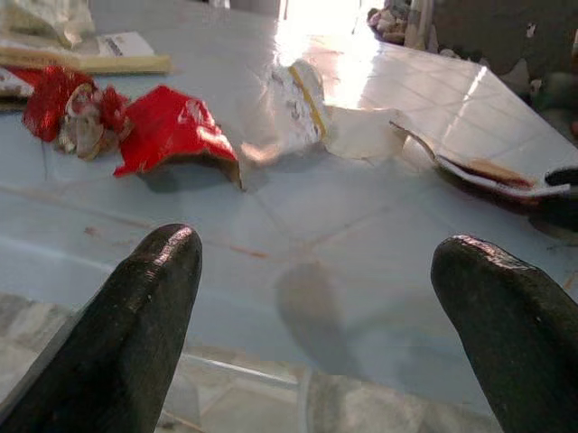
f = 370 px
Comparing the point at (x=278, y=318) with the point at (x=340, y=166), the object at greater depth is the point at (x=340, y=166).
The distance from the camera to the point at (x=125, y=241) is 180mm.
Looking through the camera, the point at (x=265, y=234) is about 205mm away.
